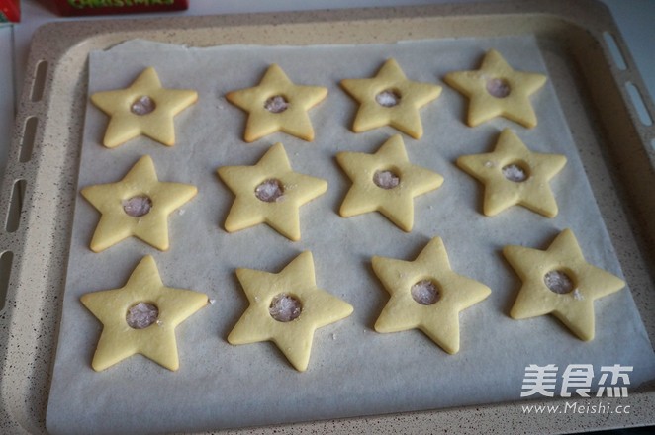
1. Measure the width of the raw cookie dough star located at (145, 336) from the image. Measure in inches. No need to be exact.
It measures about 3 inches.
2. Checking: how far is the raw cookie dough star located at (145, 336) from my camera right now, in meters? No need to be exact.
Its depth is about 0.54 meters.
